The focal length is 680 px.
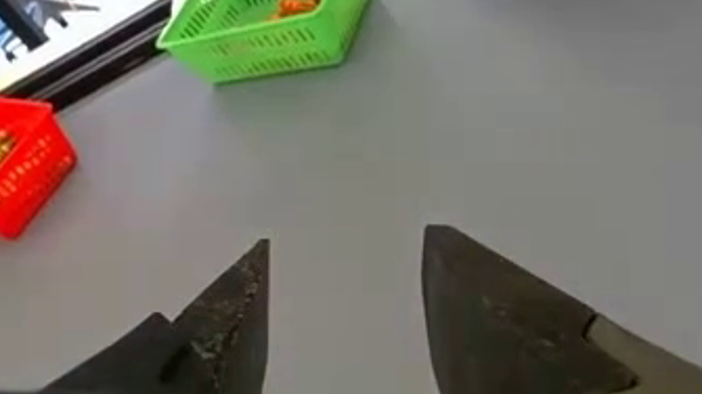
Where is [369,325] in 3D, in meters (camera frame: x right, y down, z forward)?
(0.008, 0.062, 0.340)

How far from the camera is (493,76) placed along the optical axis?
413 millimetres

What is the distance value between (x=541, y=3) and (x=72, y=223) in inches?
14.52

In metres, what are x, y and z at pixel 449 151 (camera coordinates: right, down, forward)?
(0.054, -0.026, 0.390)

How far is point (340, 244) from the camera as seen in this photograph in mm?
381

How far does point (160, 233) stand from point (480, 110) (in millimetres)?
223

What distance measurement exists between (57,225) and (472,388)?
1.606 feet

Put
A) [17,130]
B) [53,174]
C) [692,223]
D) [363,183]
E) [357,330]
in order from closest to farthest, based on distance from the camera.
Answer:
[692,223], [357,330], [363,183], [53,174], [17,130]

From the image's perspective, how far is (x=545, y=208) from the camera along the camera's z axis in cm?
34.1

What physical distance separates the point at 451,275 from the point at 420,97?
0.347 m

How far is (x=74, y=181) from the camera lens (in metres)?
0.540

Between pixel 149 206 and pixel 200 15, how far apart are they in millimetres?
176

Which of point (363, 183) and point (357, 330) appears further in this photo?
point (363, 183)

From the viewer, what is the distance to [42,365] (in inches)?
16.41

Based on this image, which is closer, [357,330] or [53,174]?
[357,330]

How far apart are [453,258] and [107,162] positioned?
49.0cm

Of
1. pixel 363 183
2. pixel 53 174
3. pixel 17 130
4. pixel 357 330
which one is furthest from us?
pixel 17 130

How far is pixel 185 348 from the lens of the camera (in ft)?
0.220

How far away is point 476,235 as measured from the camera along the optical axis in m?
0.348

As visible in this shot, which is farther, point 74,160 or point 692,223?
point 74,160

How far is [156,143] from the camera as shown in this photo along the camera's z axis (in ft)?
1.711

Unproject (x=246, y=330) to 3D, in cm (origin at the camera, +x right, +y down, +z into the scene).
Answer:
(-1.3, 1.6, 8.1)

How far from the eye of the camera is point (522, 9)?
43.8cm
